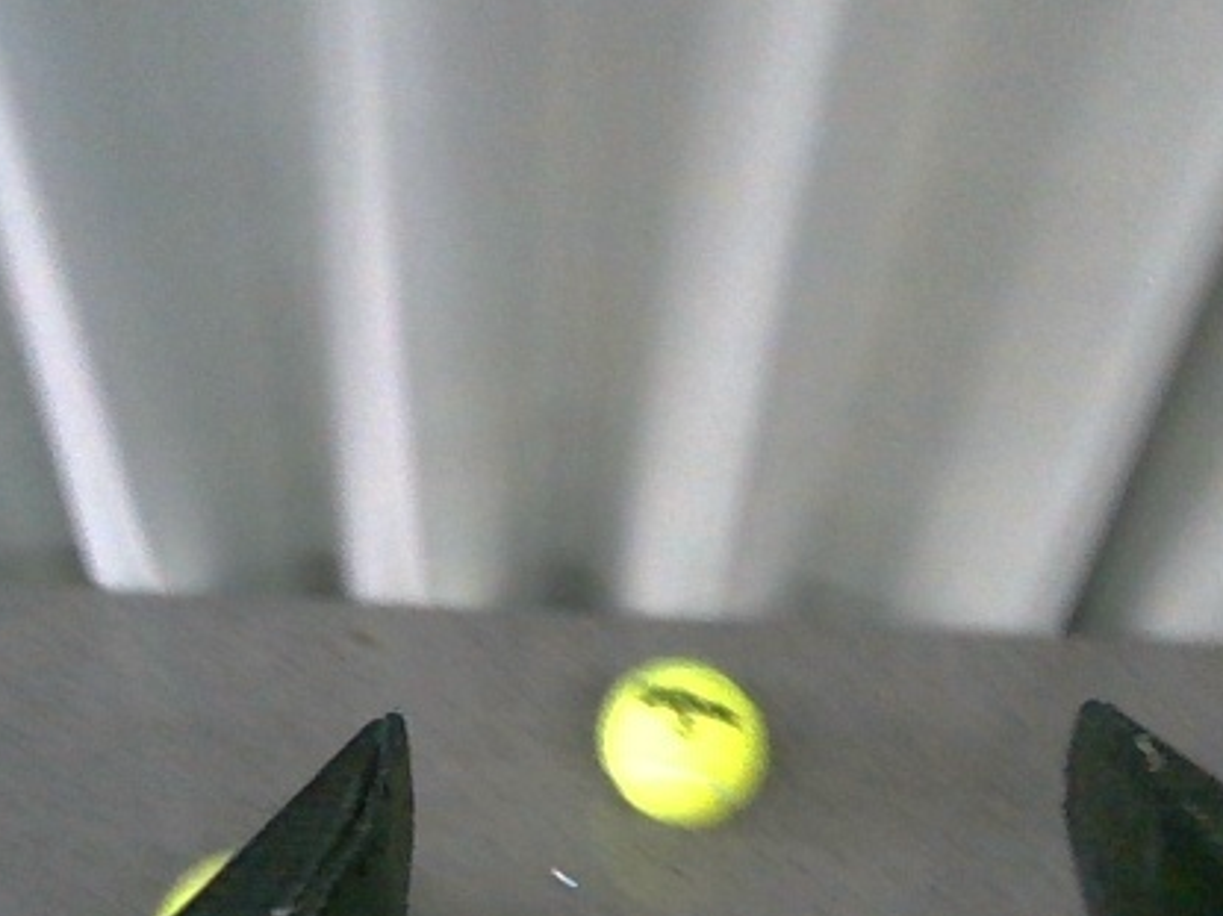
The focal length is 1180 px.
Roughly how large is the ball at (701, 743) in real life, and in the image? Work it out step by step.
Real size ≈ 7.9 cm
Endpoints: (599, 743), (767, 743)
Size in pixels = 767 − 599 = 168 px
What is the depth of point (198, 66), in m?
0.447
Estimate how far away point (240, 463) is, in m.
0.572
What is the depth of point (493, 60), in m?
0.439
